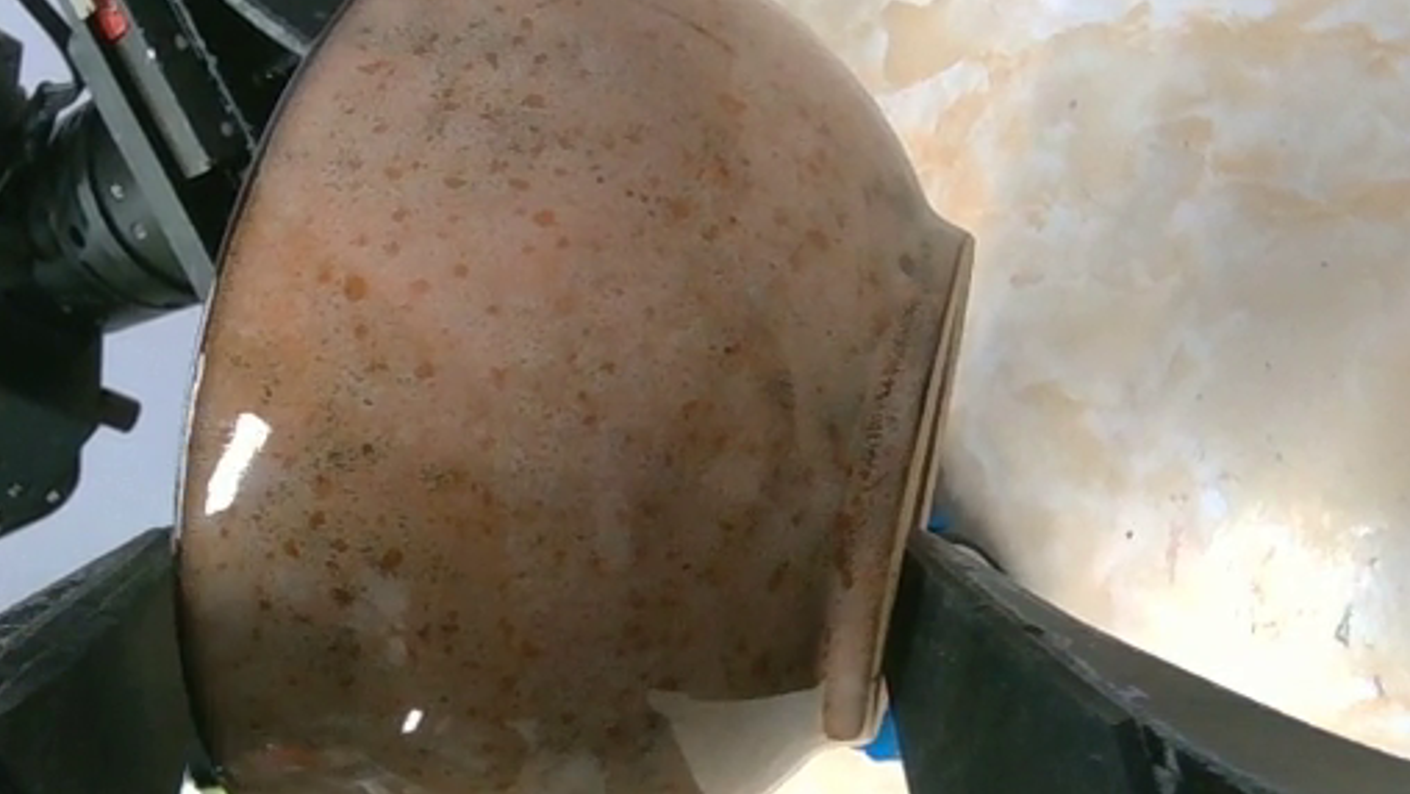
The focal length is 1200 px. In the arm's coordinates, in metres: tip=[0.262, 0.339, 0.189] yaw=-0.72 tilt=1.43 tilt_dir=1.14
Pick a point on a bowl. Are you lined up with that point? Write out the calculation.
Bowl: pixel (578, 342)
Where the gripper would land if it went straight down: (1361, 655)
Error right in the image ≈ 0.041 m (as if seen from straight overhead; perspective puts the point's pixel left of the landing spot)
Error up in the image ≈ 0.008 m
Image right, in the arm's axes = (cos(yaw), sin(yaw)) = (cos(-0.72), sin(-0.72)) = (0.752, -0.659)
Image up, in the arm's axes = (-sin(yaw), cos(yaw)) = (0.659, 0.752)
Move = error right * image right + error up * image up = 0.041 * (0.752, -0.659) + 0.008 * (0.659, 0.752) = (0.036, -0.021) m
New position = tip + move = (0.262, 0.339) + (0.036, -0.021) = (0.298, 0.318) m
Length of the move = sqrt(0.036^2 + (-0.021)^2) = 0.042 m
Lined up (within 0.02 m)? 0.042 >= 0.02, so no
